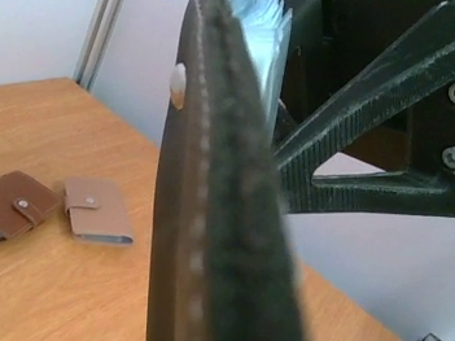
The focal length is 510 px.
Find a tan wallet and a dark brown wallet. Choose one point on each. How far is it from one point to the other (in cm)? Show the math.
Tan wallet: pixel (95, 206), depth ≈ 62.8 cm
Dark brown wallet: pixel (12, 205), depth ≈ 56.9 cm
Gap across the image ≈ 8.3 cm
Depth gap = 62.8 − 56.9 = 5.9 cm
Total distance = √(gap across the image² + depth gap²) = √(8.3² + 5.9²) = 10.2 cm
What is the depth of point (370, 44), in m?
0.184
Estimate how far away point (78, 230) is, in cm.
58.8
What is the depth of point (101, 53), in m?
0.905
